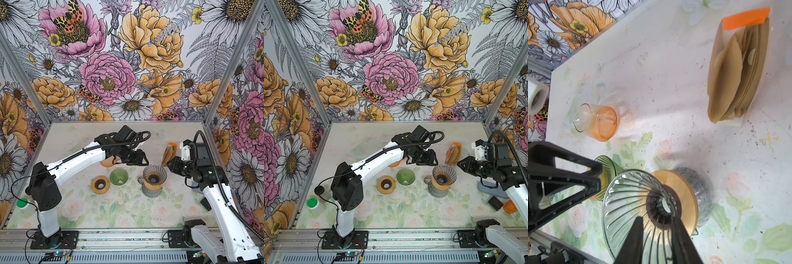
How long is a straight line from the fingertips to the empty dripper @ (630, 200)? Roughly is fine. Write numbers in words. Twelve centimetres.
